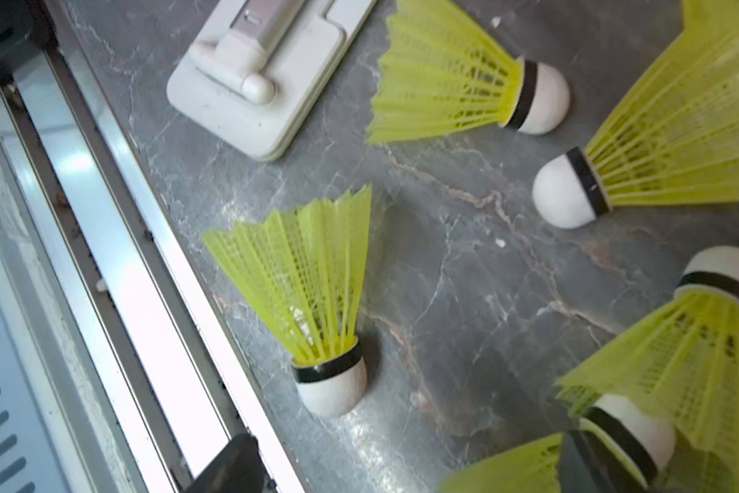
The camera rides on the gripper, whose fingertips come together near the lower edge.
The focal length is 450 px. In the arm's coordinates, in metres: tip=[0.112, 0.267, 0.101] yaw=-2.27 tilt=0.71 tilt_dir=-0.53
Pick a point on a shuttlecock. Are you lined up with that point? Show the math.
Shuttlecock: at (294, 262)
Spot straight below the gripper: (443, 395)
Gap right in the image ≈ -0.052 m
Gap up in the image ≈ 0.046 m
Image right, in the arm's axes = (cos(yaw), sin(yaw)) = (cos(-2.27), sin(-2.27)) = (-0.644, -0.765)
Image up, in the arm's axes = (-sin(yaw), cos(yaw)) = (0.765, -0.644)
Move = gap right * image right + gap up * image up = -0.052 * (-0.644, -0.765) + 0.046 * (0.765, -0.644) = (0.069, 0.010) m
Goal = tip + move = (0.112, 0.267) + (0.069, 0.010) = (0.181, 0.277) m
Length of the move = sqrt(0.069^2 + 0.010^2) = 0.070 m
Lined up (within 0.02 m)? 0.070 >= 0.02, so no
